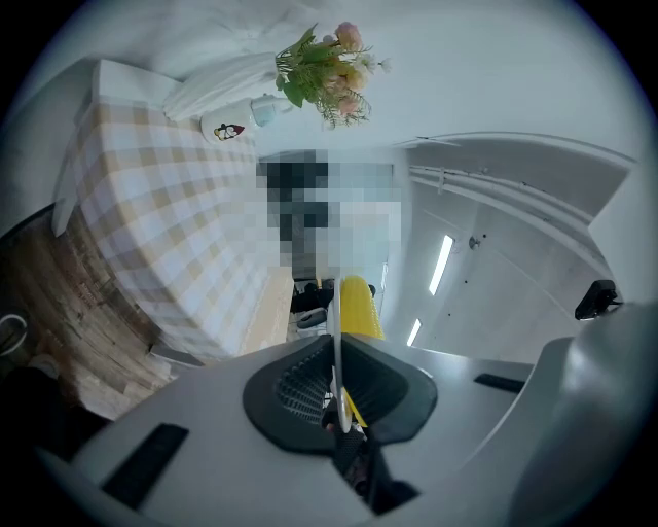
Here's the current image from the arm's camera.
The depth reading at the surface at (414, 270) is 3.83 metres.
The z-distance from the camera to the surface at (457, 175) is 1.53 metres.
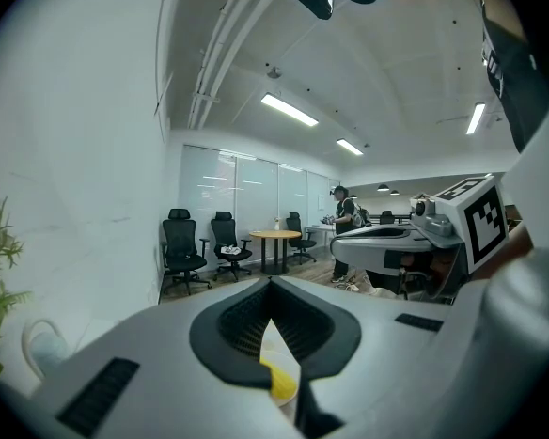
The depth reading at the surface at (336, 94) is 2.37 metres.
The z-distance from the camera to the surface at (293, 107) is 1.92 metres.
